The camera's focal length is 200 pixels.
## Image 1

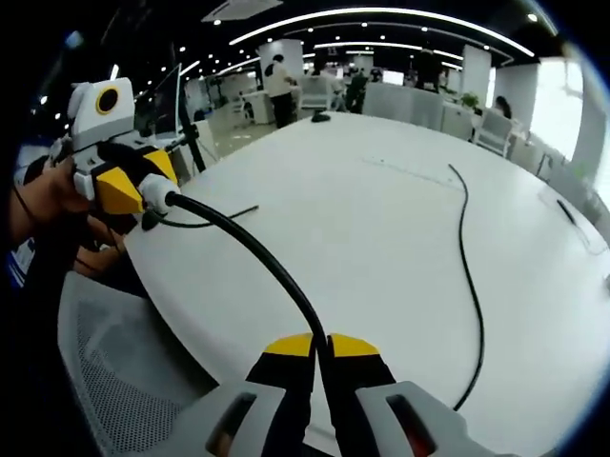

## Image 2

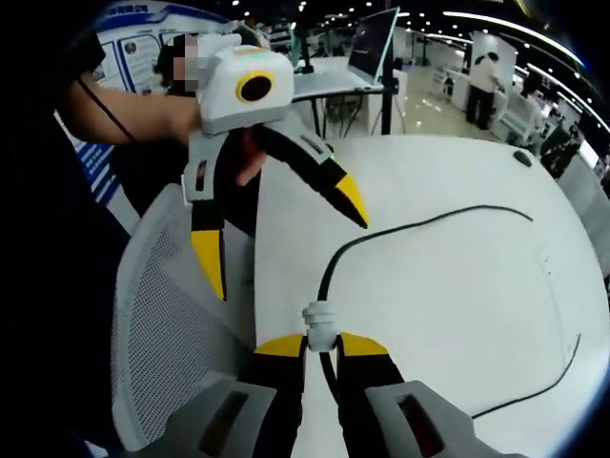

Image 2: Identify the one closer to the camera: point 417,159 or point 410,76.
I'd say point 417,159.

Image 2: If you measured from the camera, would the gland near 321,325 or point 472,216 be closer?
The gland near 321,325 sits closer.

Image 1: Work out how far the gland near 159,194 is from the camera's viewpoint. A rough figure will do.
Looks like 0.08 metres.

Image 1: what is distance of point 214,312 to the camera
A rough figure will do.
It's 0.24 metres away.

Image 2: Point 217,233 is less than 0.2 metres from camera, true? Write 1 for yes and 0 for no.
1

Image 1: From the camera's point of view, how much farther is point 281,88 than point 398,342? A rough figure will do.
I'd say 2.51 metres.

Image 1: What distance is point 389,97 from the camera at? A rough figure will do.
That's 0.86 metres.

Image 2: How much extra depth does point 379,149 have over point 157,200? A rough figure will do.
About 0.24 metres.

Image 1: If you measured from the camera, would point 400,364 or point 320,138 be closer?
Going with point 400,364.

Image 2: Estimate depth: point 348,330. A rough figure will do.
About 0.24 metres from the camera.

